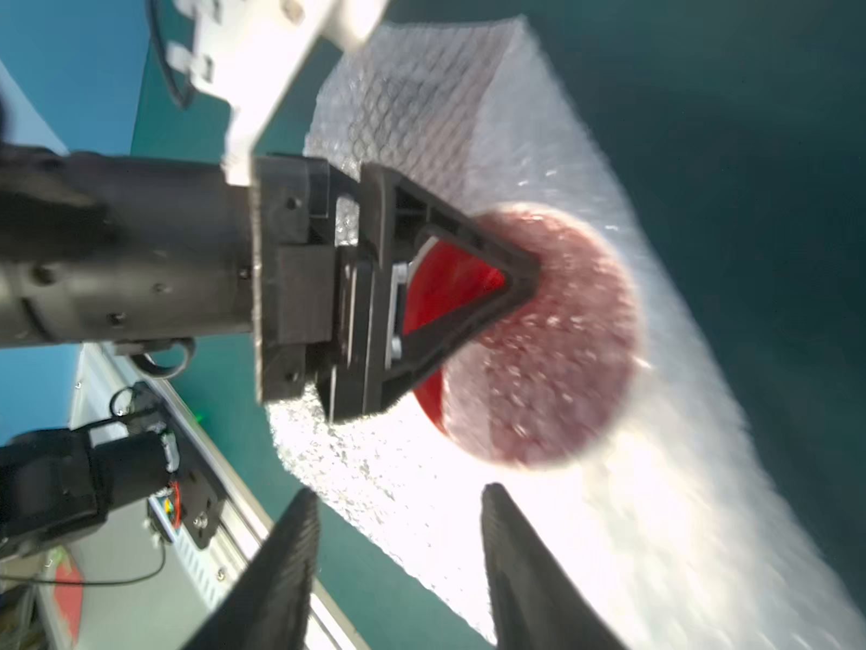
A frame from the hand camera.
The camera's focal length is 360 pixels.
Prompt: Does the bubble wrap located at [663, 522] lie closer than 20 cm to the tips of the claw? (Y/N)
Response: Y

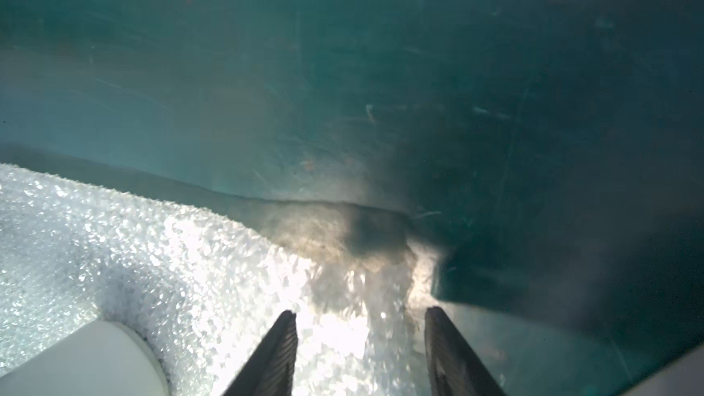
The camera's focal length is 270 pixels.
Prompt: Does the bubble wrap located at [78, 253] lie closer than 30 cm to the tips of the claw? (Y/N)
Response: Y

